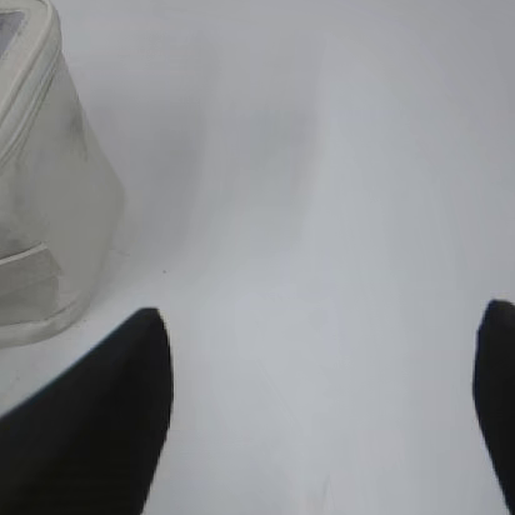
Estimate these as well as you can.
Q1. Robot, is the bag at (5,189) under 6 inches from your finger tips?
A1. no

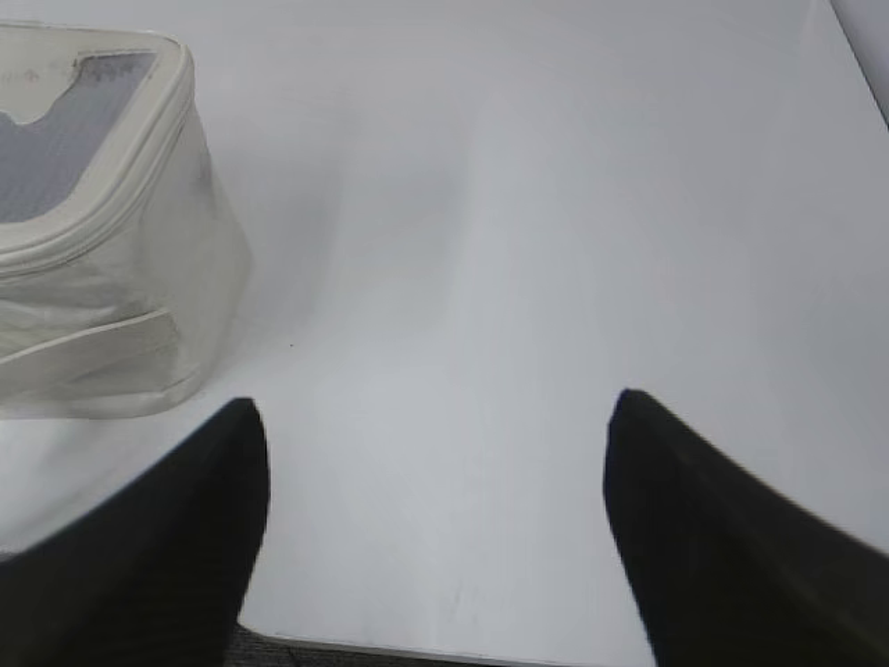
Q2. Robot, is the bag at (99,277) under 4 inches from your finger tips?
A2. no

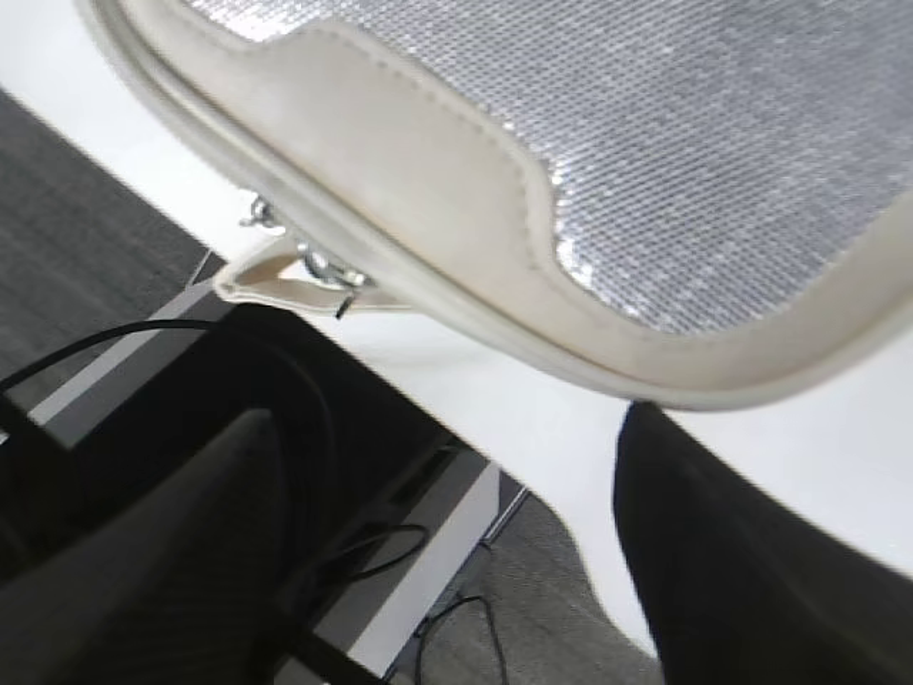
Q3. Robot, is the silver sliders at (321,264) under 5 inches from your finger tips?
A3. yes

